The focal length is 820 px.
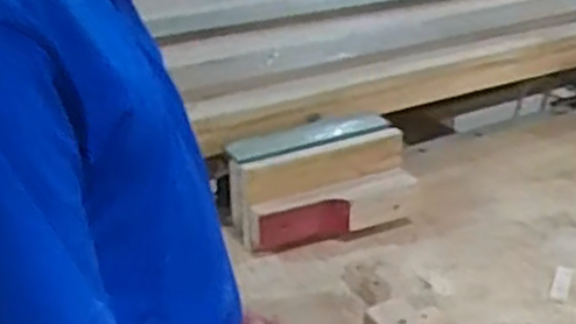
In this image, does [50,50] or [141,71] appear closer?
[50,50]

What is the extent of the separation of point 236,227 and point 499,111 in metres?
0.793

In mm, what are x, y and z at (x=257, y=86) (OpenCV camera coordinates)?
(-48, -116, 1283)

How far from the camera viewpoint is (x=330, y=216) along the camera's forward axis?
113.2 centimetres

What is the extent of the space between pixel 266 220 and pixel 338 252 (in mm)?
120

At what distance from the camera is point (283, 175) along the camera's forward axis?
1108mm

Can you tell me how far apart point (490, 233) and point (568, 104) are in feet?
1.703

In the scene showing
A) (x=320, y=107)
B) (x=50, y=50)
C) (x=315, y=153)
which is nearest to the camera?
(x=50, y=50)

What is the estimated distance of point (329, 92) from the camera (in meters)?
1.277

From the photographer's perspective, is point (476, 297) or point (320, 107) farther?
point (320, 107)

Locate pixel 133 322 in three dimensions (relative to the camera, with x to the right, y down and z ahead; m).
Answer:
(-0.113, 0.118, 0.607)

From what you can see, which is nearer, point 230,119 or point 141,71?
point 141,71

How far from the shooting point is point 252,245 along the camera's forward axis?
1.136 metres

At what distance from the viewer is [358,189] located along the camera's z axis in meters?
1.154

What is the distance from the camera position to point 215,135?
1.141 metres

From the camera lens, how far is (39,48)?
1.619 feet

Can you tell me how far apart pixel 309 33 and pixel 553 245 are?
0.601 m

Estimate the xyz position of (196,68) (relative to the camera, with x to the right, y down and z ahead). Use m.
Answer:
(-0.141, -0.145, 1.285)

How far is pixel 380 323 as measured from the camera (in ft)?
2.968

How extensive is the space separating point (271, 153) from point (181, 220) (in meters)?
0.489

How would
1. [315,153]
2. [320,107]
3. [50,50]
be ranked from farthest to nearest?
[320,107] → [315,153] → [50,50]

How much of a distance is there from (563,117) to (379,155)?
54.1 cm

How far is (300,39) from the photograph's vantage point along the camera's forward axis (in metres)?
1.453
